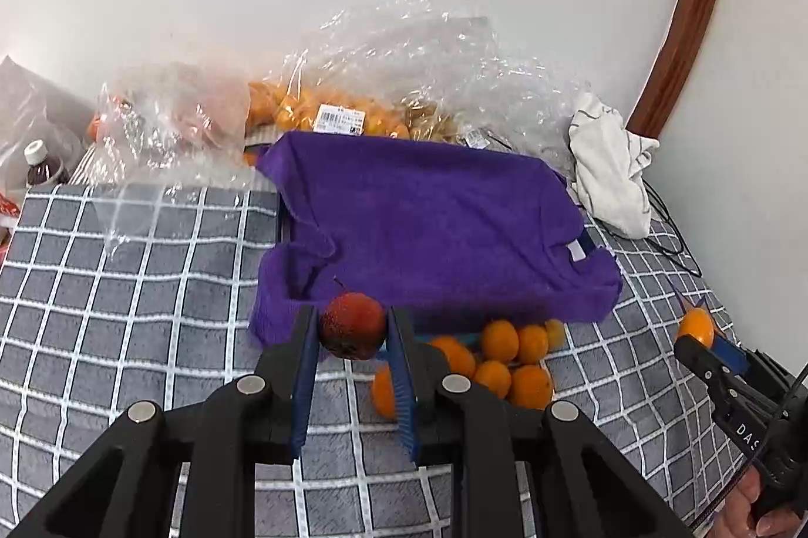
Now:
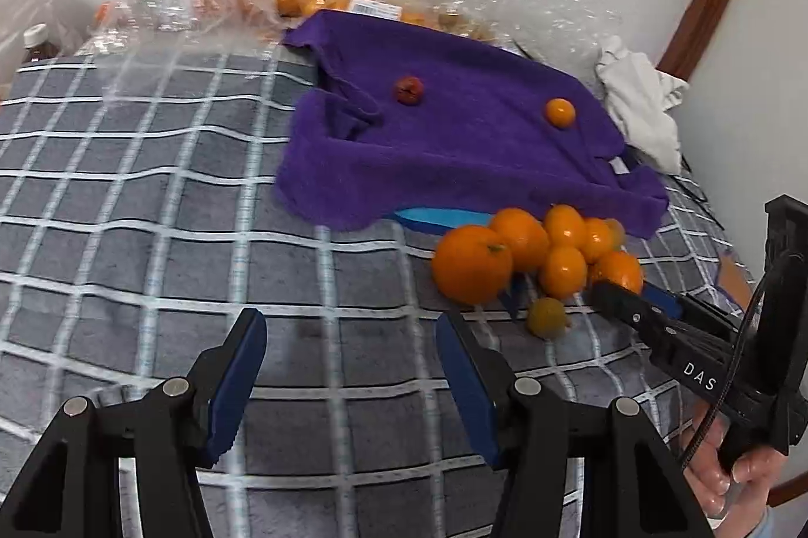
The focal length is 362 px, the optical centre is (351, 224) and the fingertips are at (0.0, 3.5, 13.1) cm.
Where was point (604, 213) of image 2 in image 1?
[545, 314]
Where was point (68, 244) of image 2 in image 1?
[97, 376]
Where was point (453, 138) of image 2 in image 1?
[404, 256]
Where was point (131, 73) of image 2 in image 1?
[126, 210]
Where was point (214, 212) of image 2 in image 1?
[205, 353]
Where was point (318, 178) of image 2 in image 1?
[282, 320]
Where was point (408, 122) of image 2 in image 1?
[364, 246]
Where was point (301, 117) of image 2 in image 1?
[266, 271]
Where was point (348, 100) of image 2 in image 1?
[307, 245]
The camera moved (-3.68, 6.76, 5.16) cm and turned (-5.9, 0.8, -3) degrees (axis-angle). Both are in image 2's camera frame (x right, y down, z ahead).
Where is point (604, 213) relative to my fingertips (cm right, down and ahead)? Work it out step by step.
In image 1: (545, 314)
Lens distortion: too large to triangulate
Estimated depth ≈ 23.7 cm
Right of the camera ≈ 20.2 cm
Down from the camera ≈ -0.9 cm
From the fingertips = (right, down, depth) - fingertips = (20.2, -0.9, 23.7) - (0.0, 3.5, 13.1) = (20.2, -4.4, 10.6) cm
Would the fingertips close on that exact spot? no
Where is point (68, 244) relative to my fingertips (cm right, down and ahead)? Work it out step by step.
In image 1: (97, 376)
Lens distortion: too large to triangulate
Estimated depth ≈ 15.0 cm
Right of the camera ≈ -15.2 cm
Down from the camera ≈ 1.0 cm
From the fingertips = (right, down, depth) - fingertips = (-15.2, 1.0, 15.0) - (0.0, 3.5, 13.1) = (-15.2, -2.5, 1.9) cm
Would the fingertips close on that exact spot? no
